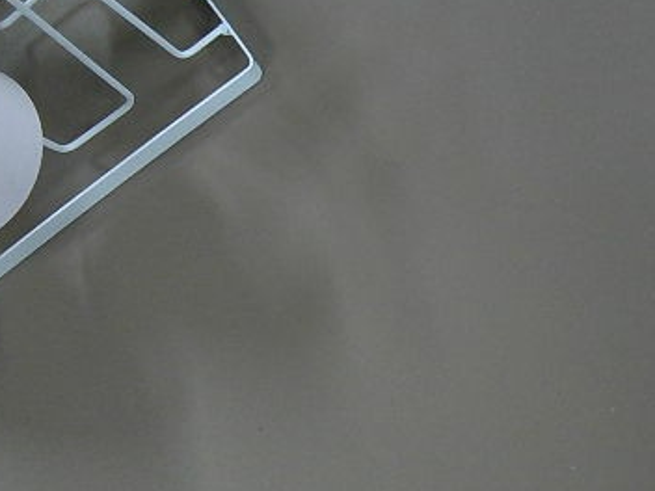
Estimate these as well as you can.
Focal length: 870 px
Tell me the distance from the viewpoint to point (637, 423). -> 35.9 cm.
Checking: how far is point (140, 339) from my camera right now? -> 41.9 cm.
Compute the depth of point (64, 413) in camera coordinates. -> 42.0 cm.
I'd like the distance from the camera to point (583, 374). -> 36.8 cm.
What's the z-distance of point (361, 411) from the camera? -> 38.7 cm.
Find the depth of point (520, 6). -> 41.1 cm.
